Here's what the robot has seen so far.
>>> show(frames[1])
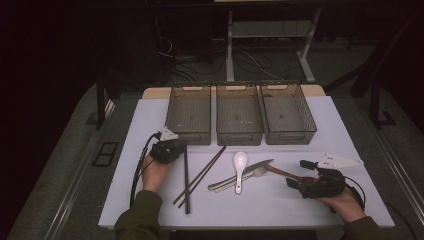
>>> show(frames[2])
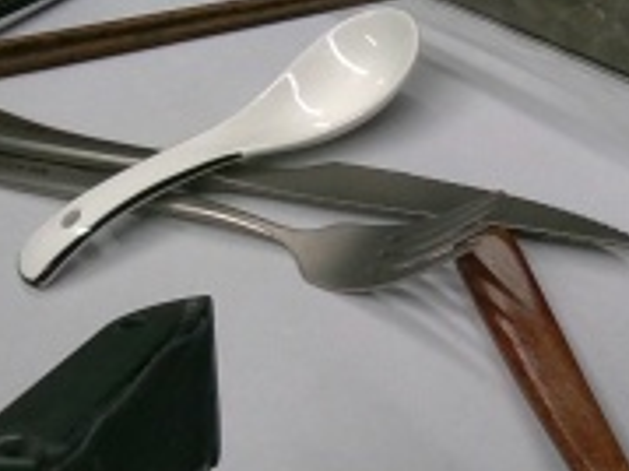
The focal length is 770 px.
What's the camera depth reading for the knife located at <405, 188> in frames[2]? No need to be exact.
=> roughly 21 centimetres
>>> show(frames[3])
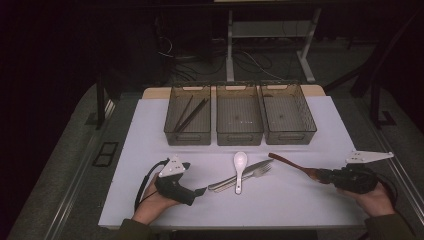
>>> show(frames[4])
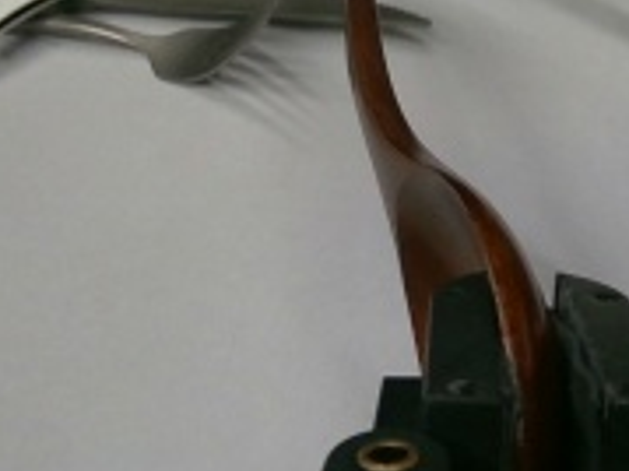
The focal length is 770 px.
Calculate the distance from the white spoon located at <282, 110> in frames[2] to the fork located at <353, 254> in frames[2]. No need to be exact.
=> roughly 6 centimetres
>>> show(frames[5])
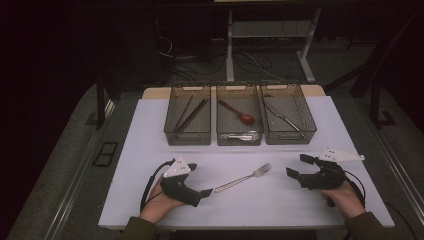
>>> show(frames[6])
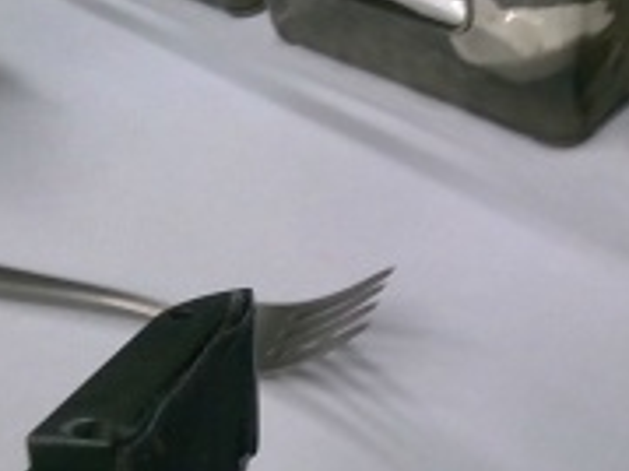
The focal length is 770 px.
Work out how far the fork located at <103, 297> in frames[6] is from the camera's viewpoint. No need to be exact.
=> roughly 23 centimetres
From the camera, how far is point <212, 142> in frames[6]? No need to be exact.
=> roughly 28 centimetres
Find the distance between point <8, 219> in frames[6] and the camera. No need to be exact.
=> roughly 27 centimetres
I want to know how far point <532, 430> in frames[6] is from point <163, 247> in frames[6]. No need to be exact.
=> roughly 13 centimetres
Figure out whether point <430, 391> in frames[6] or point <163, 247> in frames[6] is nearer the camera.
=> point <430, 391> in frames[6]
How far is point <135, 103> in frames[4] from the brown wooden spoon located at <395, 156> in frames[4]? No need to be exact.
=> roughly 13 centimetres
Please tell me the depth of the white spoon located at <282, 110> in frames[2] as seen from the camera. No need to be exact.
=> roughly 24 centimetres
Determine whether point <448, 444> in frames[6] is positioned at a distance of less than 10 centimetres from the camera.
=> no
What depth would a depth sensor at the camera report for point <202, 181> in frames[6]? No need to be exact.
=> roughly 26 centimetres
